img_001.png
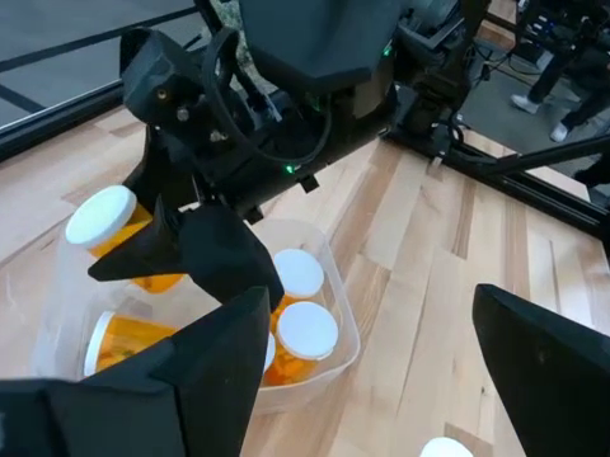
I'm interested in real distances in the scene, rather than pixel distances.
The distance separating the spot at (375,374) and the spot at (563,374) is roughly 320 mm.
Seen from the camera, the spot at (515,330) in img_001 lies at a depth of 81 mm.
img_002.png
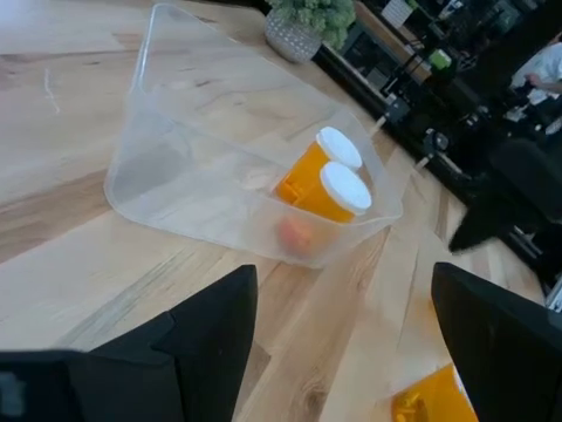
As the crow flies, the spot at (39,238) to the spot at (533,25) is 653 mm.
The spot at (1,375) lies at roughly 37 mm from the camera.
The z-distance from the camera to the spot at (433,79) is 664 mm.
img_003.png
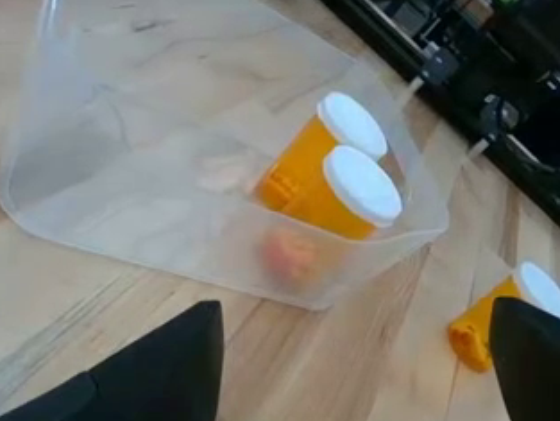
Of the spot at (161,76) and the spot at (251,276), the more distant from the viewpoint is the spot at (161,76).
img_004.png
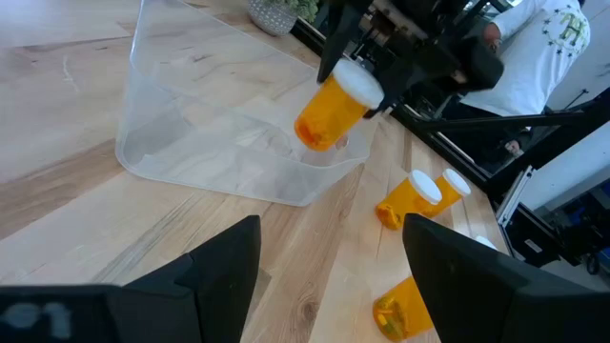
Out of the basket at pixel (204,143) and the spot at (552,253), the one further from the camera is the spot at (552,253).
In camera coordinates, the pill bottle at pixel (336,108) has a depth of 232 mm.
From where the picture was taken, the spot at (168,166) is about 223 mm away.
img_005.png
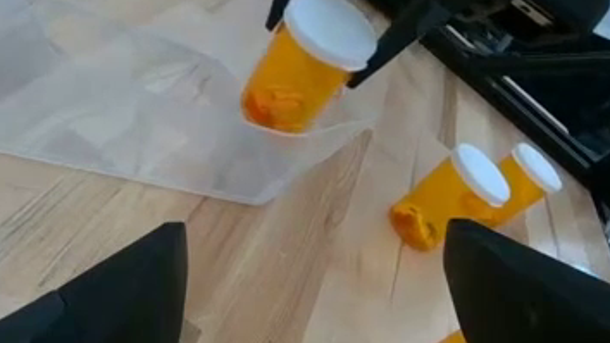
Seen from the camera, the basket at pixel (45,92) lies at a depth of 204 mm.
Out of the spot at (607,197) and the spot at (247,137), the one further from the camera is the spot at (607,197).
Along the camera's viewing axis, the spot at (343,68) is 246 mm out.
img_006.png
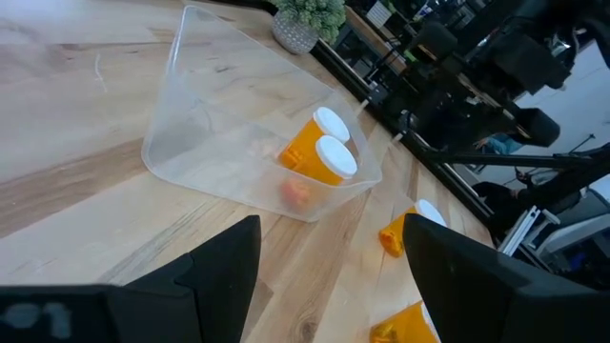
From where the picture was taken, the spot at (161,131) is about 201 mm away.
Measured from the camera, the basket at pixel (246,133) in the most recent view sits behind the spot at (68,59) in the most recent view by 90 mm.
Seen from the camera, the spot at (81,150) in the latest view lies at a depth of 202 mm.
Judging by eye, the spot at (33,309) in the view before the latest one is 69 mm from the camera.
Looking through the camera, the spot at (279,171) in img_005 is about 278 mm away.
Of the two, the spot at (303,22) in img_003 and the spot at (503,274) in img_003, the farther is the spot at (303,22) in img_003.
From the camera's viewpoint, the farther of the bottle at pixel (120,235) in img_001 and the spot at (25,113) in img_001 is the spot at (25,113) in img_001.
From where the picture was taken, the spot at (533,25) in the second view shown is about 522 mm away.
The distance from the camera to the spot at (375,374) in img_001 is 366 mm.
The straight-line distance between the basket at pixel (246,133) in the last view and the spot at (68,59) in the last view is 162 mm.
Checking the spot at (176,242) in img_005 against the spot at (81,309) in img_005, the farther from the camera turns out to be the spot at (176,242) in img_005.
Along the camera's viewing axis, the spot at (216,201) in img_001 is 237 mm out.
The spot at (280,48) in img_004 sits 580 mm from the camera.
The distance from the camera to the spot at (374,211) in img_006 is 417 mm.
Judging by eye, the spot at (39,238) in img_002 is 198 mm from the camera.
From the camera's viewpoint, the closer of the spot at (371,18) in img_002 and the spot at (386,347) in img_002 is the spot at (386,347) in img_002.
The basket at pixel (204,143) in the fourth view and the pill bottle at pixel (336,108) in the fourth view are 99 mm apart.
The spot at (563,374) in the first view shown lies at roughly 66 mm from the camera.
